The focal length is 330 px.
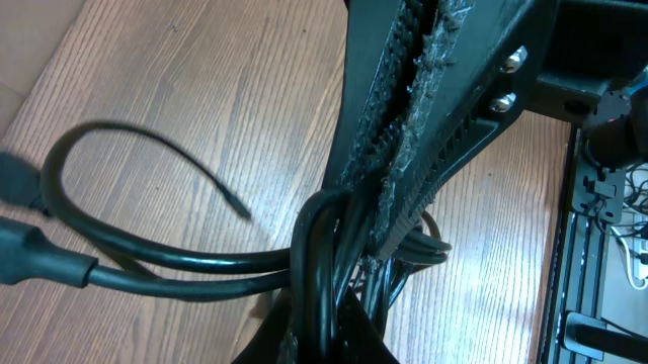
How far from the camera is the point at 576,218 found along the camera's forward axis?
44.0 centimetres

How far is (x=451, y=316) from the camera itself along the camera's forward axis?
1.371 ft

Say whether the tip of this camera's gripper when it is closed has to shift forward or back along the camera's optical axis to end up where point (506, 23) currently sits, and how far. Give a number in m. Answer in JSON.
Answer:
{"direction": "back", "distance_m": 0.025}

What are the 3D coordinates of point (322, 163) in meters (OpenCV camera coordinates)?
(-0.004, -0.026, 0.450)

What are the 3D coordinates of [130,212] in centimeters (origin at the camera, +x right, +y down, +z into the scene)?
(-24.9, 3.9, 41.7)

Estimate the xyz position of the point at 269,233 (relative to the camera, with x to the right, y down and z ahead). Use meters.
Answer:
(-0.071, 0.065, 0.425)

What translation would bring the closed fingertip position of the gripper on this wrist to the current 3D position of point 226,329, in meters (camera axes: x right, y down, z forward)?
(-0.118, 0.143, 0.300)

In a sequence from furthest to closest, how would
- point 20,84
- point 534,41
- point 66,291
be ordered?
point 20,84, point 66,291, point 534,41

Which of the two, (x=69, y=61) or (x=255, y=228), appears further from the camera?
(x=69, y=61)

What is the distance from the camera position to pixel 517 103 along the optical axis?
0.331ft

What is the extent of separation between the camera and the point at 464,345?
412mm

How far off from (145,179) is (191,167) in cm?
6.1

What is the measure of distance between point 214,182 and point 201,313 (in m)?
0.164

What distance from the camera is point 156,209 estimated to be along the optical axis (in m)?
0.421

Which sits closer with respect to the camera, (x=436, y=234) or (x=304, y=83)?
(x=436, y=234)

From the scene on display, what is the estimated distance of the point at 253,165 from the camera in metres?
0.443

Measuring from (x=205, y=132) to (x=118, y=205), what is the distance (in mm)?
143

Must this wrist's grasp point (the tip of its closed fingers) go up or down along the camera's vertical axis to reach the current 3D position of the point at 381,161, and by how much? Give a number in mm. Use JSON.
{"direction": "up", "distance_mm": 40}

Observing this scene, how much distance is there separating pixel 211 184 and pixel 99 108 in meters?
0.189

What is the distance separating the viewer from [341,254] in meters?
0.087

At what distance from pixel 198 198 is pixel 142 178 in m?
0.079

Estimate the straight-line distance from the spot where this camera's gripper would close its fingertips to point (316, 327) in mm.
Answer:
19

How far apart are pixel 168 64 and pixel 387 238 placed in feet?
1.580

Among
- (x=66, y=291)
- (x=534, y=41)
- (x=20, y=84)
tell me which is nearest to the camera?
(x=534, y=41)

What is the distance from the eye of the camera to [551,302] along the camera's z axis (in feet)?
1.386

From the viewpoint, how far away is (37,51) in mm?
440

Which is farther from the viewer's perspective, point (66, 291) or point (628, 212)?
point (628, 212)
